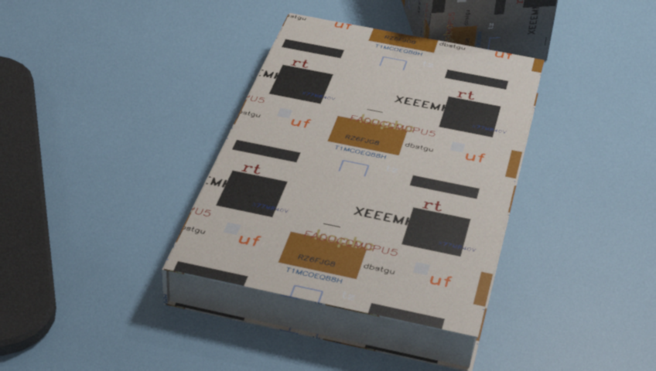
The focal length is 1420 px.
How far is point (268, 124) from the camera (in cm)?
73.5
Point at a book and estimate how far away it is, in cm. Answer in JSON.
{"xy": [362, 192], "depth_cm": 69.8}
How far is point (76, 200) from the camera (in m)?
0.72
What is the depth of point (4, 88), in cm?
77.0
